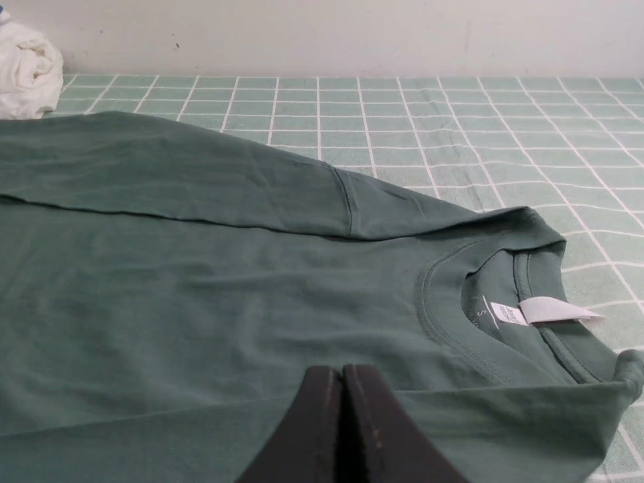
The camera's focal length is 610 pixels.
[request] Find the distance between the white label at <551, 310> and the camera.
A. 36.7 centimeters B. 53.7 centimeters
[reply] A
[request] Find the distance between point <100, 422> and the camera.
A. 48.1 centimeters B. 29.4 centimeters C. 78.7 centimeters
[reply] B
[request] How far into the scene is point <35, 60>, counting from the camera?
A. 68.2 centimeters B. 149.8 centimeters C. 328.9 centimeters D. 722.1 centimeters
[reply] A
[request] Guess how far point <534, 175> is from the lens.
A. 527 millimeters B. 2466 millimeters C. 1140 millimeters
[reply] A
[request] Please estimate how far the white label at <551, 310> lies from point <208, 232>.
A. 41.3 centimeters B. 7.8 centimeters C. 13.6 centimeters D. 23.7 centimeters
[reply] D
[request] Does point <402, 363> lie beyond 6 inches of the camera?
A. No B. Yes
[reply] B
